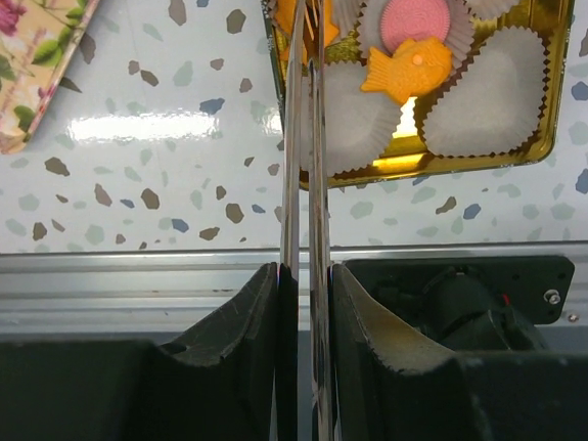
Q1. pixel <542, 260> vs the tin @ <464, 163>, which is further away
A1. pixel <542, 260>

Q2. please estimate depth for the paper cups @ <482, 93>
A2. 27.9cm

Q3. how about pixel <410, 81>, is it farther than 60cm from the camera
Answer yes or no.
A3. no

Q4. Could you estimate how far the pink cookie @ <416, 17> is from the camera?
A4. 25.4cm

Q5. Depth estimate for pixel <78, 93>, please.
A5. 30.3cm

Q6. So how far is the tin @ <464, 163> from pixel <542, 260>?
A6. 13.4cm

